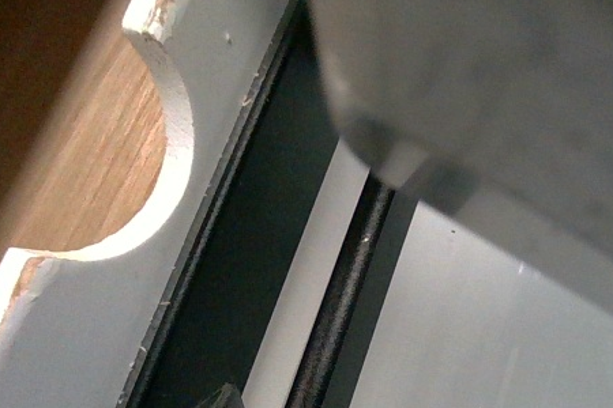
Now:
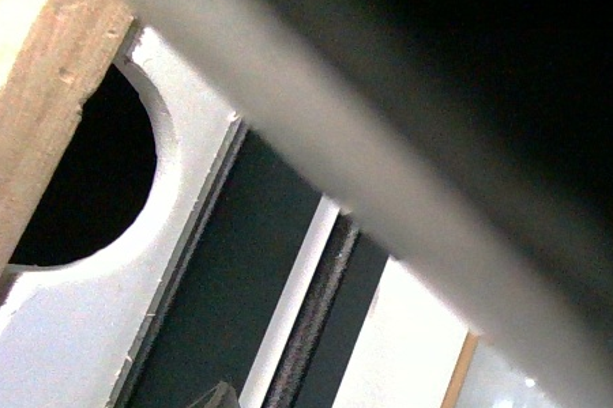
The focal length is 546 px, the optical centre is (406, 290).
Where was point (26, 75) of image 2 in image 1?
out of view
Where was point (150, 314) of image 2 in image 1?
moved
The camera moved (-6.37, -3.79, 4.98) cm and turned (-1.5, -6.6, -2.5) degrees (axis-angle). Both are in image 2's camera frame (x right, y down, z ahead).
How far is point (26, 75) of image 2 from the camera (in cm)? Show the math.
Same point in image 1: out of view, so can't triangulate
Depth by eye ≈ 7.5 cm
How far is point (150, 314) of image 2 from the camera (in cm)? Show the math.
Same point in image 1: it moved, so can't triangulate
Depth by eye ≈ 9.9 cm
